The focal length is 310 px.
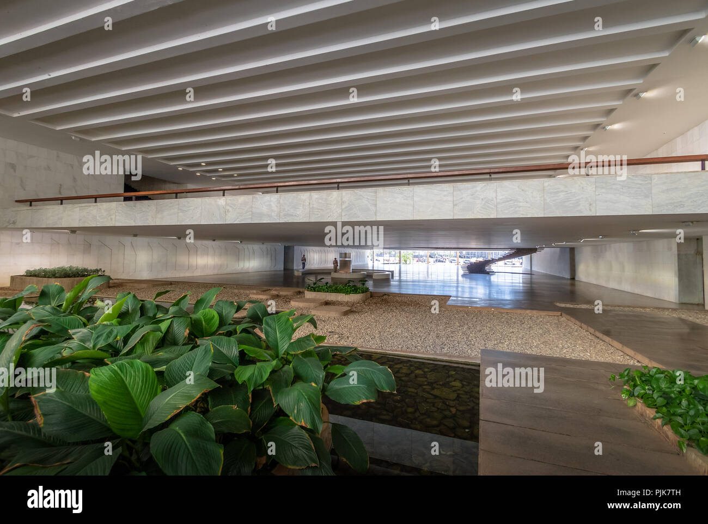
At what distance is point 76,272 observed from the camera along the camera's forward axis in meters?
11.6

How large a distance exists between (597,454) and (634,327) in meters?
5.68

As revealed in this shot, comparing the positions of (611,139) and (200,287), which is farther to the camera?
(200,287)

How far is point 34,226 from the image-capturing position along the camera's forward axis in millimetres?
10227

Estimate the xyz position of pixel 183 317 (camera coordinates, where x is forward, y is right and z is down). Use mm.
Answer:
(1869, -1025, 335)

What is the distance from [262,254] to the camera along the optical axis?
2539cm

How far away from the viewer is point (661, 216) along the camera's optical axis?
18.0 feet

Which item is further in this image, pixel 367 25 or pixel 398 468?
pixel 367 25

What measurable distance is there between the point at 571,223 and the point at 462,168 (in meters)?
6.70

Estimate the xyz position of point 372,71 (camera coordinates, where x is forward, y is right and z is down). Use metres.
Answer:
(6.55, 0.40, -4.01)

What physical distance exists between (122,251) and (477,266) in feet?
75.0

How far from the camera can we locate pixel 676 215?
5305 mm

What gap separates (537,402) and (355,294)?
699 centimetres

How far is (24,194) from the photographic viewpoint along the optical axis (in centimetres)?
1239

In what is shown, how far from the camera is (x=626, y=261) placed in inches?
492

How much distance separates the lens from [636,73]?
6.34 meters

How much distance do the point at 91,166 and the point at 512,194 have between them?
17.9m

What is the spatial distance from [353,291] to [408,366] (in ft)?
19.3

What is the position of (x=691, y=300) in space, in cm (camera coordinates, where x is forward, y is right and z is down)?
(916, 994, 113)

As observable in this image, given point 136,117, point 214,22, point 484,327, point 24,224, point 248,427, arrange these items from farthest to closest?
point 24,224, point 136,117, point 484,327, point 214,22, point 248,427

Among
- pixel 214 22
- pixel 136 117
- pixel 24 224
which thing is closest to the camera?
pixel 214 22

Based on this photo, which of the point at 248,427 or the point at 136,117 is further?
the point at 136,117

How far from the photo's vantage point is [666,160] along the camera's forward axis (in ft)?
17.9
